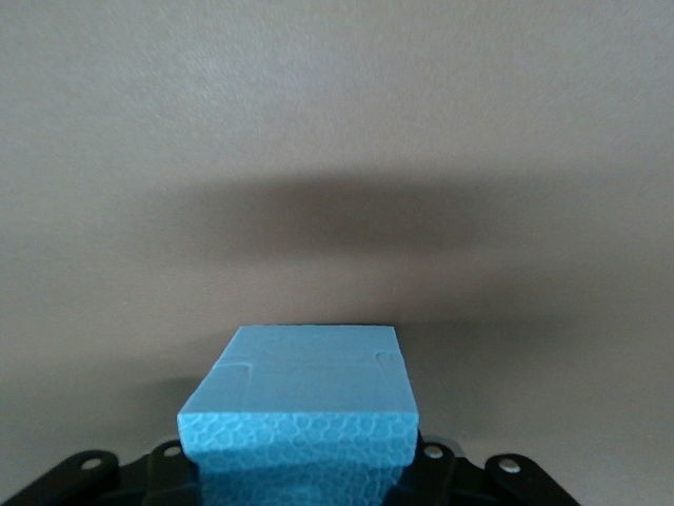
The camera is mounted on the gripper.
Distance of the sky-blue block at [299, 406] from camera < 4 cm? no
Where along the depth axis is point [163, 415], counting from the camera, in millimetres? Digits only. 162
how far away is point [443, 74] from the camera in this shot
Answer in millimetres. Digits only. 130
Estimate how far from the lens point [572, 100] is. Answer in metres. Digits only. 0.135
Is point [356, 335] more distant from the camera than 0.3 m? no
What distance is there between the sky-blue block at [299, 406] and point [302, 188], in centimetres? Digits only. 7.1
